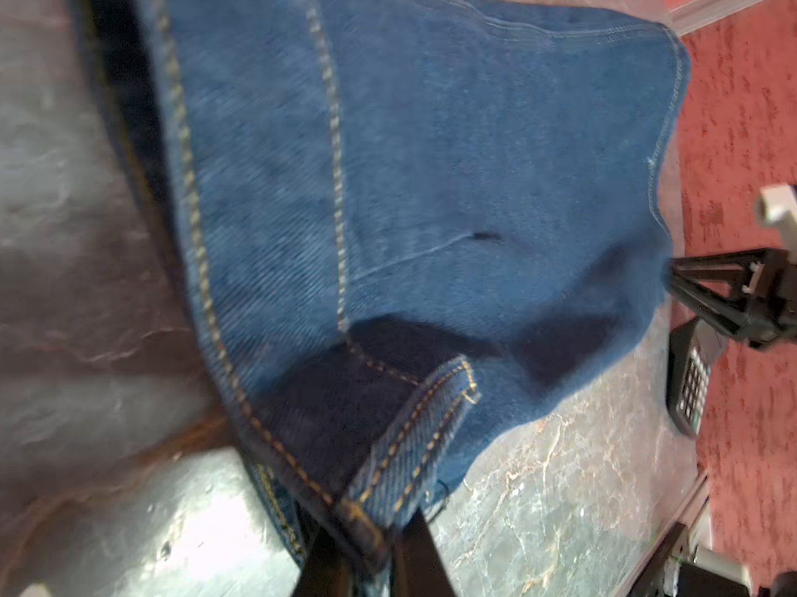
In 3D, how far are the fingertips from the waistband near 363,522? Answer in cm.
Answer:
2.2
